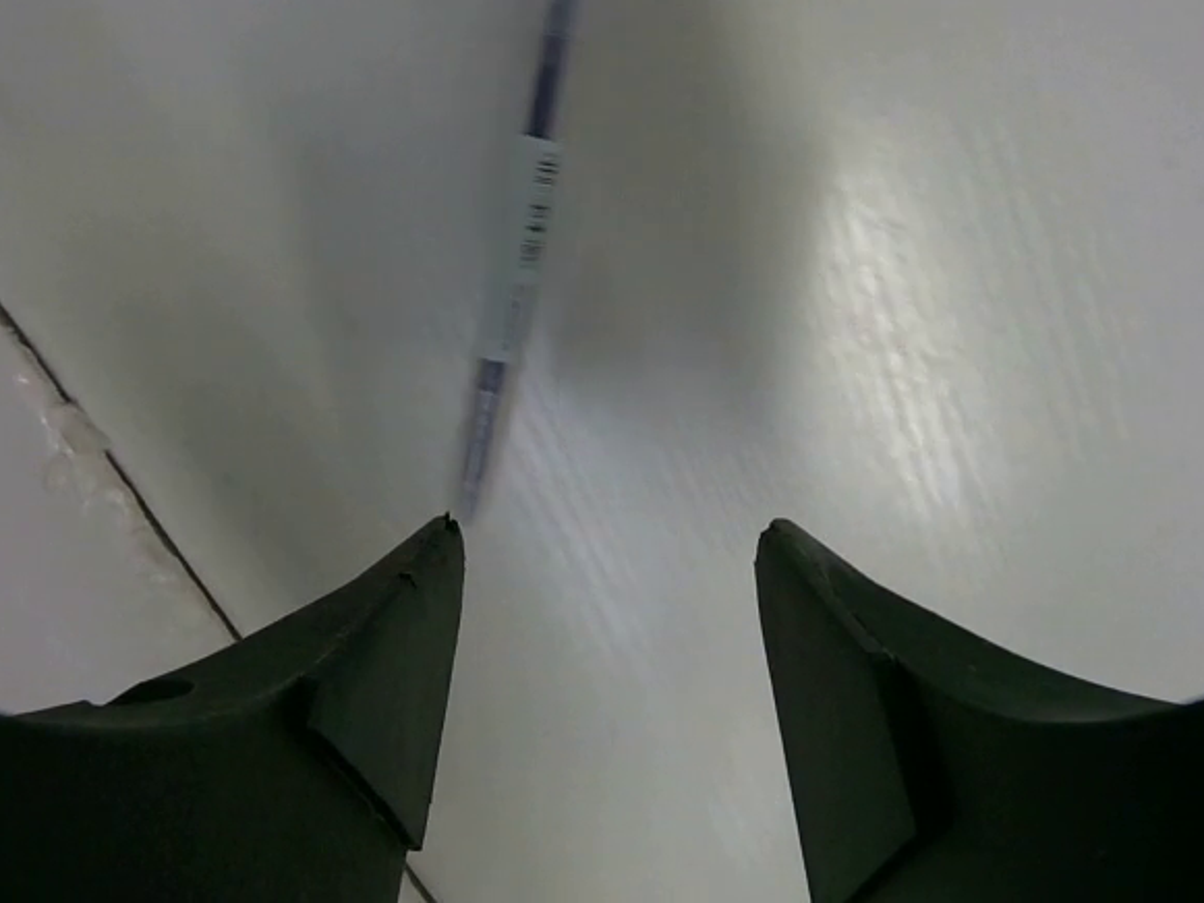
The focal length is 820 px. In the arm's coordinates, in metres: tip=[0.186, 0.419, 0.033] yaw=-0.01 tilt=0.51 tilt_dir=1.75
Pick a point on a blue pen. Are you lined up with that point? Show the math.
Blue pen: at (537, 148)
Where the gripper would land: (632, 436)
Offset right in the image ≈ -0.020 m
Offset up in the image ≈ 0.065 m
Image right, in the arm's axes = (cos(yaw), sin(yaw)) = (cos(-0.01), sin(-0.01)) = (1.000, -0.010)
Image up, in the arm's axes = (-sin(yaw), cos(yaw)) = (0.010, 1.000)
Move = offset right × image right + offset up × image up = -0.020 × (1.000, -0.010) + 0.065 × (0.010, 1.000) = (-0.019, 0.065) m
Goal = tip + move = (0.186, 0.419) + (-0.019, 0.065) = (0.167, 0.484) m
Length of the move = √((-0.019)² + 0.065²) = 0.068 m
Lined up (within 0.02 m)? 0.068 ≥ 0.02, so no
